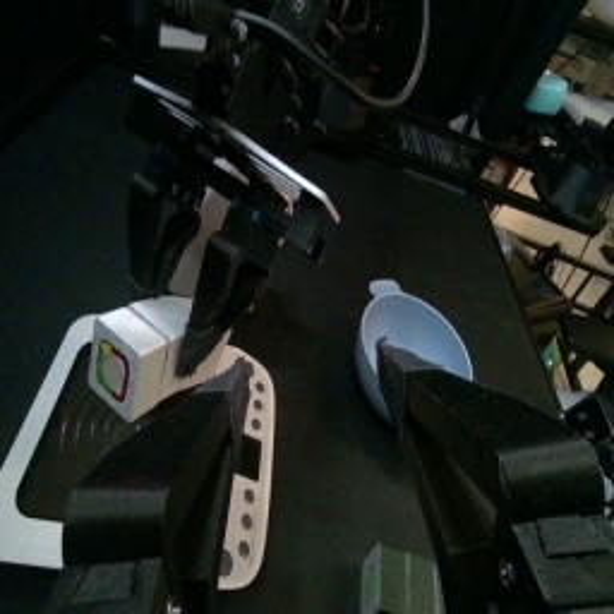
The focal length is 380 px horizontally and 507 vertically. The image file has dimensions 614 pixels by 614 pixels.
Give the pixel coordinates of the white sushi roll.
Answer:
[128, 368]

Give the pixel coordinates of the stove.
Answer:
(80, 428)

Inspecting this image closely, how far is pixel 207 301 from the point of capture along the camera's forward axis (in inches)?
8.28
